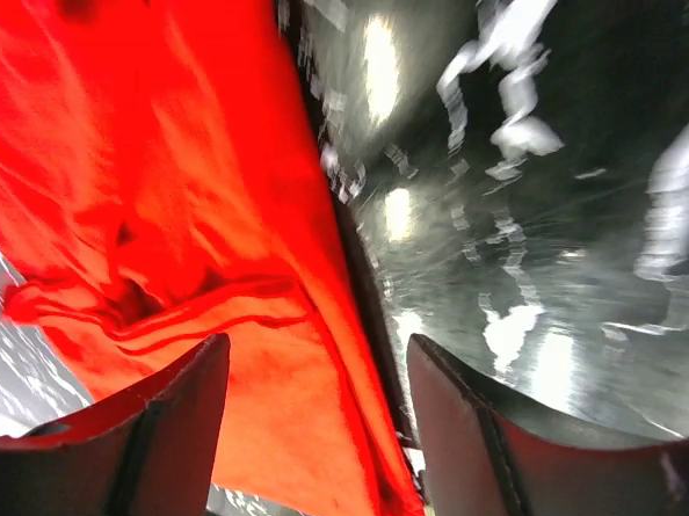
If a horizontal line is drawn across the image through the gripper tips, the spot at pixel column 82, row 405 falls below it.
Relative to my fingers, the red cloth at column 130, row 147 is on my left.
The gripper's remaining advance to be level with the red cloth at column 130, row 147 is 6.6 centimetres.
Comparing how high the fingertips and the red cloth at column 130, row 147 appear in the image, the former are lower.
